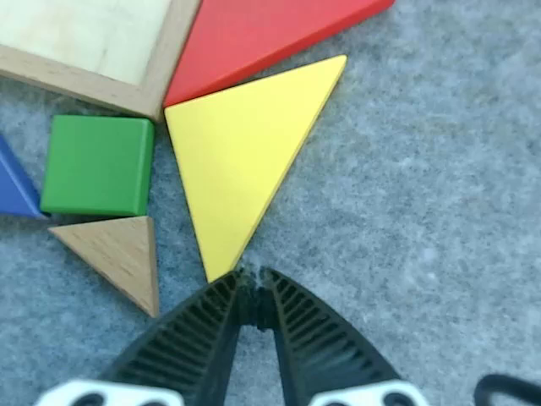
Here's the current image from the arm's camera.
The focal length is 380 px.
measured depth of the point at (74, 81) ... 13.7 cm
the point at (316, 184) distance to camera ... 13.9 cm
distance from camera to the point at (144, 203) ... 13.4 cm
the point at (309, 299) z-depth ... 10.5 cm
